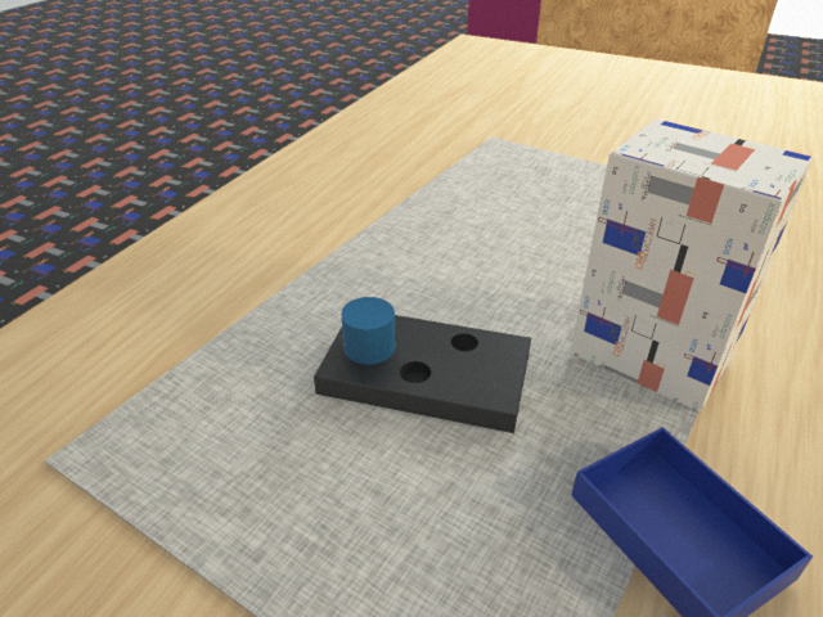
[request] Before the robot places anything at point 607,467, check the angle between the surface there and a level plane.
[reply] About 89°
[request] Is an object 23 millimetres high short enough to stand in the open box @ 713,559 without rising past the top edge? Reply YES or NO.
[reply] NO
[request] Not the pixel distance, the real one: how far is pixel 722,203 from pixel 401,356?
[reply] About 178 millimetres
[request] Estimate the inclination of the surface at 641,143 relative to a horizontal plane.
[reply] About 0°
